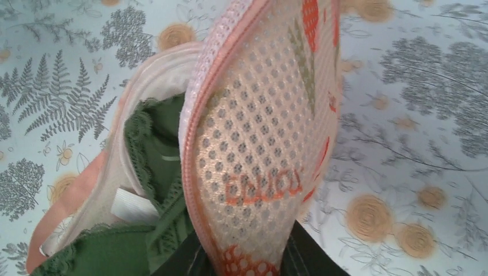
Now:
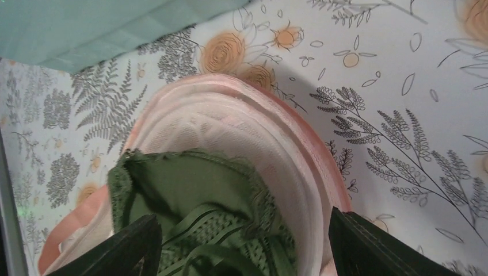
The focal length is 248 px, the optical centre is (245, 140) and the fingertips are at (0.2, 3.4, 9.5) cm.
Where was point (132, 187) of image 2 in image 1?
[150, 129]
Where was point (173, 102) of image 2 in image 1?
[157, 69]
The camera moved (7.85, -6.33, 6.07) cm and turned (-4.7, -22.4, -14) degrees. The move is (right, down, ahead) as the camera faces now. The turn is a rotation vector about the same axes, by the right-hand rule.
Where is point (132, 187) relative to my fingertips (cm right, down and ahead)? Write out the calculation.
Match in image 1: (150, 129)
Lens distortion: small
Without the rotation = (150, 129) rotated by (4.7, 22.4, 14) degrees = (258, 100)
Parallax in x = 258 - 132 = 126 px
Pixels from centre = 258 - 245 = 13 px
Depth = (focal length * move right - pixels from centre * move ahead) / parallax = (248 * 7.85 - 13 * 6.07) / 126 = (1946.8 - 78.91) / 126 = 1867.89 / 126 = 14.8 cm
Right of the camera = (x - centre x) * depth / focal length = (132 - 245) * 14.8 / 248 = -6.7 cm
Down from the camera = (y - centre y) * depth / focal length = (187 - 140) * 14.8 / 248 = 2.8 cm
Offset = (right, down, depth) - fingertips = (-6.7, 2.8, 14.8) - (0.2, 3.4, 9.5) = (-6.9, -0.6, 5.3) cm
Between the fingers? no
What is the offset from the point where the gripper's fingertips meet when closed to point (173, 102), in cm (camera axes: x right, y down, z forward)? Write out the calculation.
Match in image 1: (157, 69)
Lens distortion: small
Without the rotation = (157, 69) rotated by (4.7, 22.4, 14) degrees = (277, 43)
Parallax in x = 277 - 173 = 104 px
Pixels from centre = 277 - 245 = 32 px
Depth = (focal length * move right - pixels from centre * move ahead) / parallax = (248 * 7.85 - 32 * 6.07) / 104 = (1946.8 - 194.24) / 104 = 1752.56 / 104 = 16.9 cm
Right of the camera = (x - centre x) * depth / focal length = (173 - 245) * 16.9 / 248 = -4.9 cm
Down from the camera = (y - centre y) * depth / focal length = (102 - 140) * 16.9 / 248 = -2.6 cm
Offset = (right, down, depth) - fingertips = (-4.9, -2.6, 16.9) - (0.2, 3.4, 9.5) = (-5.1, -6.0, 7.4) cm
Between the fingers? no
